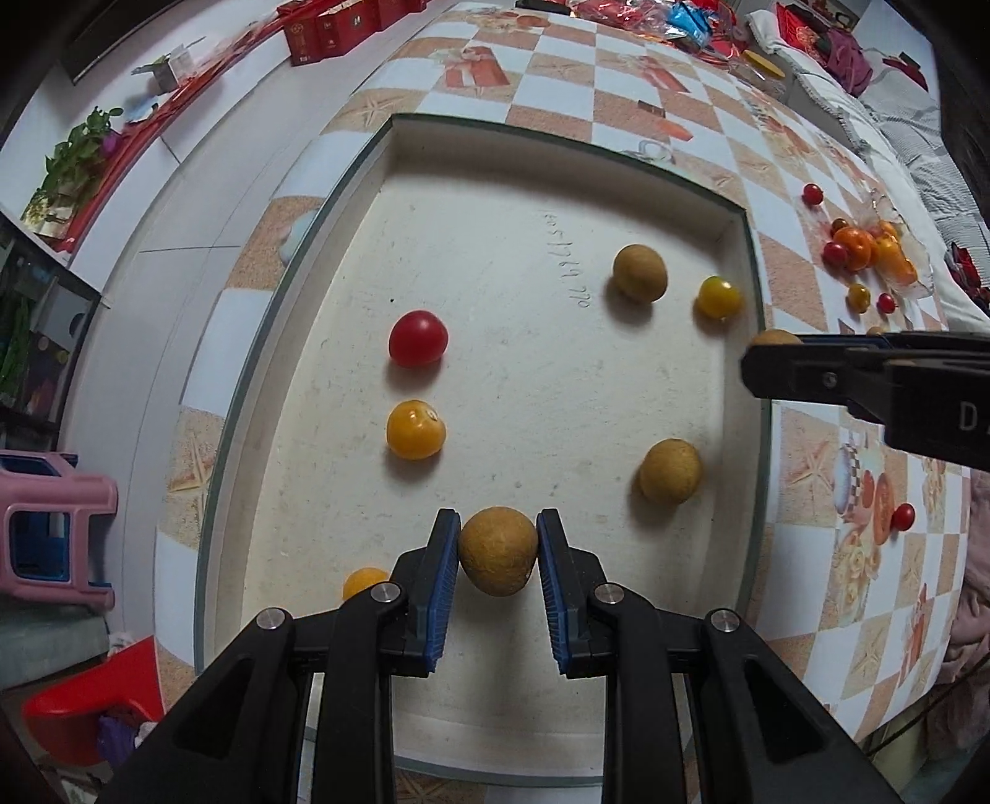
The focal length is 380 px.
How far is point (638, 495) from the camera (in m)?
0.155
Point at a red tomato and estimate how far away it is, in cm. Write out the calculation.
Position in the image: (417, 341)
Edge pixels: (389, 342), (447, 334)
Apparent span = sqrt((447 - 389)**2 + (342 - 334)**2) = 59 px
Real span ~ 2.3 cm
Depth = focal length * real span / apparent span = 380 * 2.3 / 59 = 14.8 cm
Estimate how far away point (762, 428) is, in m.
0.137
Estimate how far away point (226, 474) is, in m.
0.116
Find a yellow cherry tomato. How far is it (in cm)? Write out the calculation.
Position in the image: (414, 431)
Edge pixels: (397, 406), (430, 456)
Apparent span = sqrt((430 - 397)**2 + (456 - 406)**2) = 60 px
Real span ~ 2.2 cm
Depth = focal length * real span / apparent span = 380 * 2.2 / 60 = 13.9 cm
